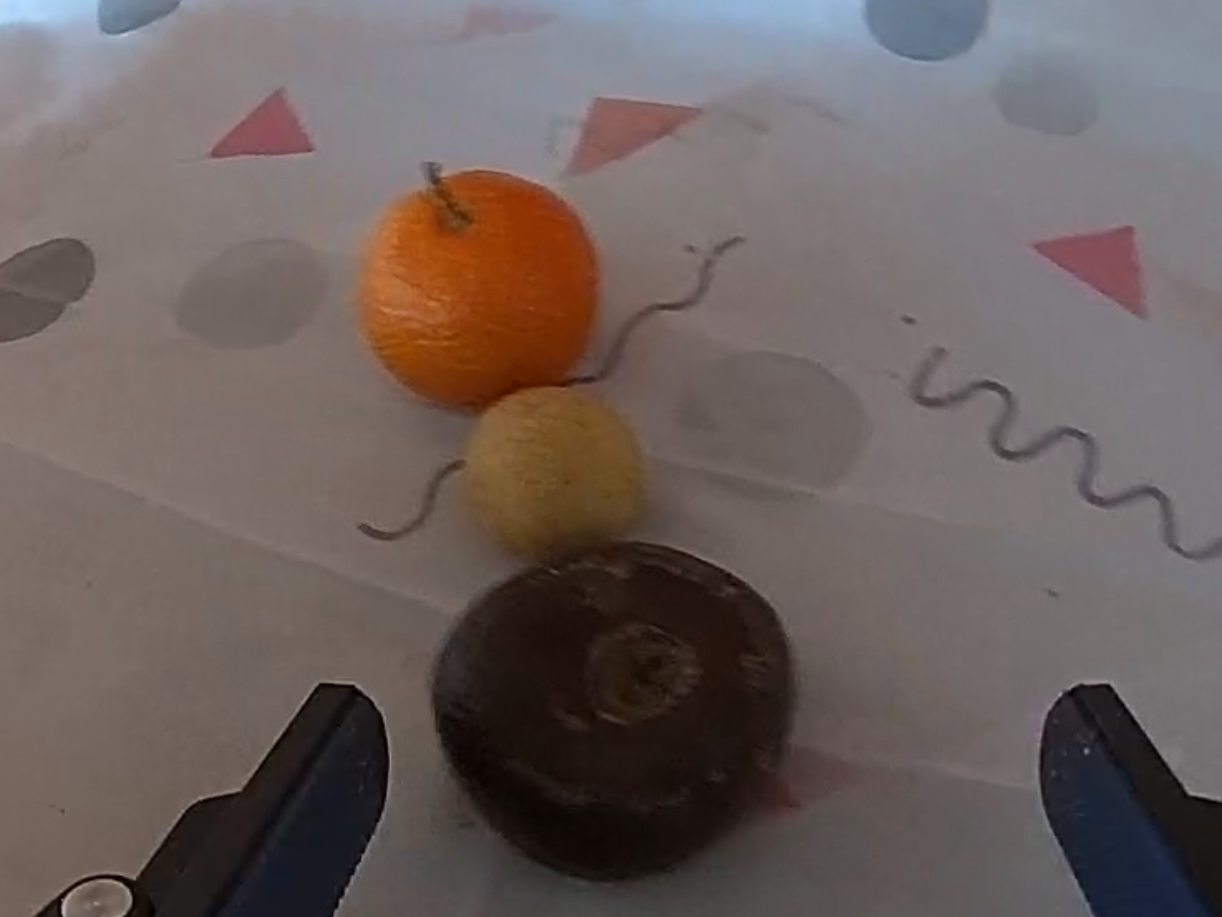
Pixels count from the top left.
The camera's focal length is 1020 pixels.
Hey, can you tell me if the tangerine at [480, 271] is wider than 0.08 metres?
Answer:
No
which way does the tangerine move in the image to get to the dark round fruit at [617, 697], up or down?
Answer:
Down
With fingers that open to 0.02 metres, is the dark round fruit at [617, 697] narrow enough for the gripper to close around it?
Answer:
No
